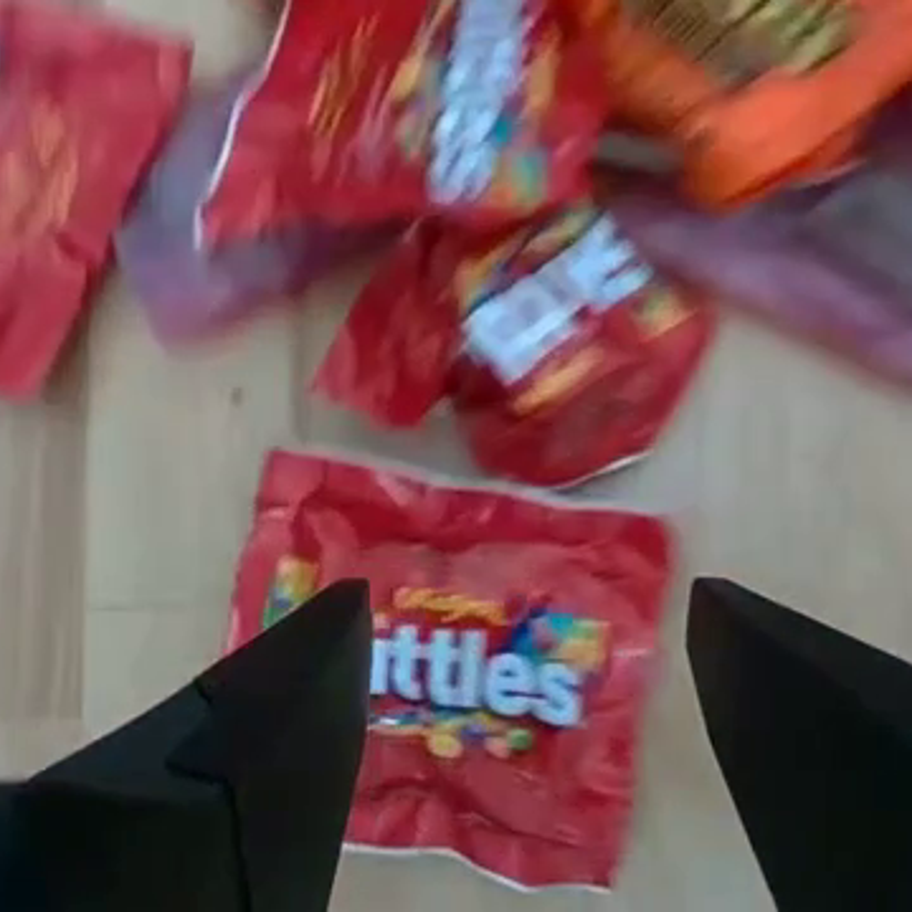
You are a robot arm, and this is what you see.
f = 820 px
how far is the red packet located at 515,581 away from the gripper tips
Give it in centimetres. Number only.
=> 4.4
